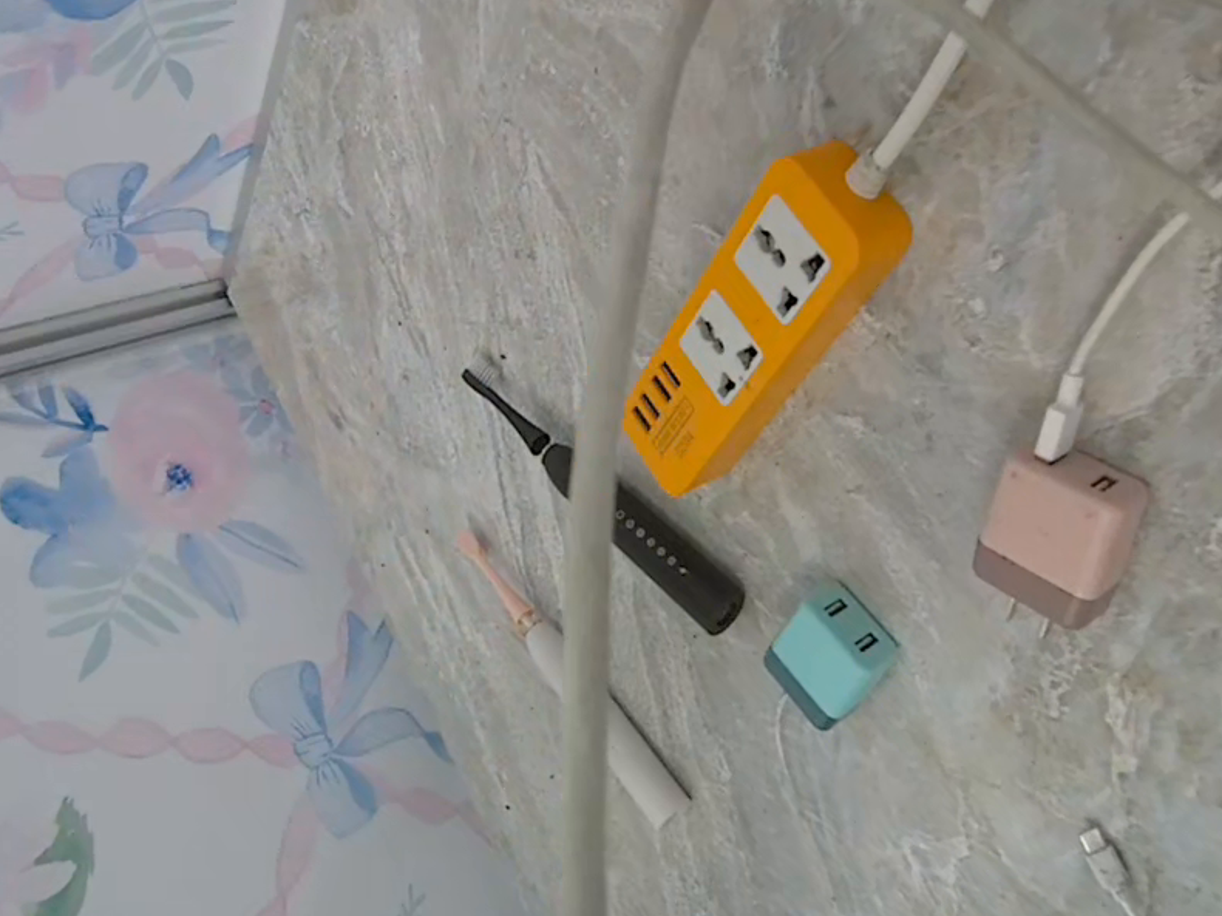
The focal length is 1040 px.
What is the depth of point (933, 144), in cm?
35.7
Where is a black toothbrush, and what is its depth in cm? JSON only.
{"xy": [646, 536], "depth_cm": 51.7}
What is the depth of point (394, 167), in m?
0.636
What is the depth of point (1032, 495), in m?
0.337
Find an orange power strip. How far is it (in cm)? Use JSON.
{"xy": [810, 254], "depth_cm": 37.2}
